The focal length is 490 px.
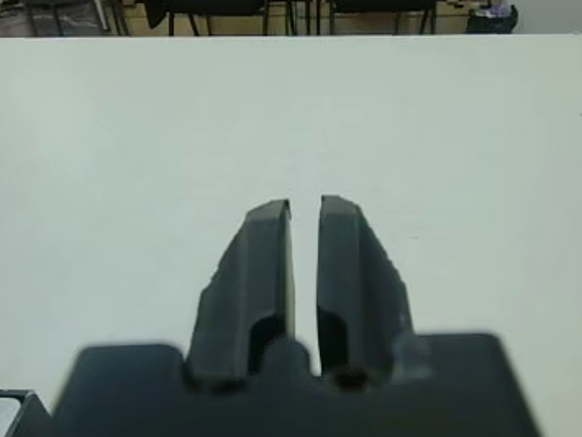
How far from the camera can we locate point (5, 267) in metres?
0.282

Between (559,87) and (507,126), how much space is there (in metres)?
0.116

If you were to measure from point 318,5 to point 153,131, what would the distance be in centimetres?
232.2

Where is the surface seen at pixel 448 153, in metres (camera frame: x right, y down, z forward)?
(0.121, -0.050, 0.370)

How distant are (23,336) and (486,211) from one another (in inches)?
10.57

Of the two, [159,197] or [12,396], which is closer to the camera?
[12,396]

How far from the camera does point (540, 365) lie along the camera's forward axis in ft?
0.675

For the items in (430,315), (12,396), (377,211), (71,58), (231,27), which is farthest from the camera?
(231,27)

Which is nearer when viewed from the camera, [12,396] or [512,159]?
[12,396]

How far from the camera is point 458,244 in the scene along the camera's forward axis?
27.7 cm

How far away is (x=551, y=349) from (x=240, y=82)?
1.321 ft

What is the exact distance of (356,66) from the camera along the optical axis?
0.541 metres

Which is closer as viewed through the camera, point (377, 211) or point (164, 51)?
point (377, 211)

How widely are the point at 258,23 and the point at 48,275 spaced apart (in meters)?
2.482

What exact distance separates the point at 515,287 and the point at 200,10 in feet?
7.510

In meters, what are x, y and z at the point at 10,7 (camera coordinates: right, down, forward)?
(-2.037, -1.538, 3.610)

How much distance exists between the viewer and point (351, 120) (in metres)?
0.429

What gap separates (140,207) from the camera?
328 millimetres

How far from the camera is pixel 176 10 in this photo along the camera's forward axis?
7.503 feet

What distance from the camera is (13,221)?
0.322 metres

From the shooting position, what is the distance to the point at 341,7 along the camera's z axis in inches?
88.44

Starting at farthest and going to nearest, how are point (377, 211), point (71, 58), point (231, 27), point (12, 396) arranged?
1. point (231, 27)
2. point (71, 58)
3. point (377, 211)
4. point (12, 396)

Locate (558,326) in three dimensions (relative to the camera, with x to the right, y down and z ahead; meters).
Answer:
(0.125, 0.051, 0.224)
